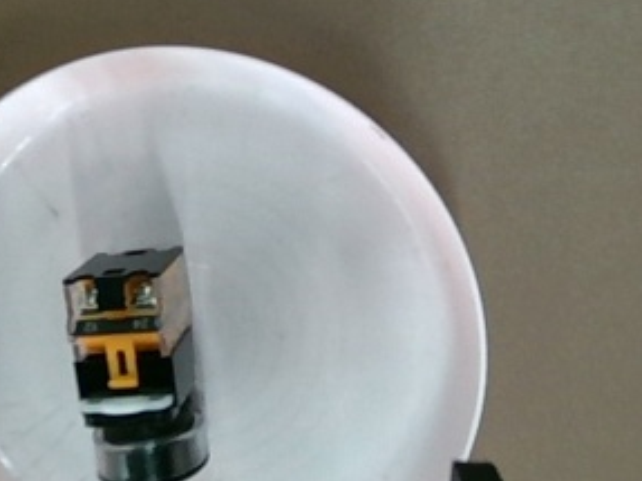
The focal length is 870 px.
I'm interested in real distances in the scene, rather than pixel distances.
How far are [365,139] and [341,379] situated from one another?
0.078 metres

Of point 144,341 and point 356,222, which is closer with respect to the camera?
point 144,341

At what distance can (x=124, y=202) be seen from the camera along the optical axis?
0.884ft

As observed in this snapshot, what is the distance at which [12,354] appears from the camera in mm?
283

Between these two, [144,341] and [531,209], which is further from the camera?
[531,209]

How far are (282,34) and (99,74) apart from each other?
5.7 cm

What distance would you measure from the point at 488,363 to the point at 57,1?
0.176 meters

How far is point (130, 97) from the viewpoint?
0.258 metres

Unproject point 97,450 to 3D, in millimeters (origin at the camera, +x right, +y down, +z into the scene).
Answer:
(-66, 61, 256)

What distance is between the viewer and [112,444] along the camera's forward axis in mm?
253

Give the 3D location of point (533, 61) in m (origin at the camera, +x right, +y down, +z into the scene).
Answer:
(0.063, -0.053, 0.257)

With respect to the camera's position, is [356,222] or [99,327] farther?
[356,222]

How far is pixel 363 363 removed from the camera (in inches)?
10.89

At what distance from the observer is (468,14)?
0.837 feet

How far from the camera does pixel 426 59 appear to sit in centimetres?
25.9

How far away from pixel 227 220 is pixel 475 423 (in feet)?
0.315

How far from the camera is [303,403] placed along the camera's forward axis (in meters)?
0.281

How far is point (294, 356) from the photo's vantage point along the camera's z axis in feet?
0.913

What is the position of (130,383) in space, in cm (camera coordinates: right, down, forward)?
(-5.4, 4.0, 24.6)

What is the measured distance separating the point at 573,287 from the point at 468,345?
0.039 metres

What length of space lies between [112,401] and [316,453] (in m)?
0.073
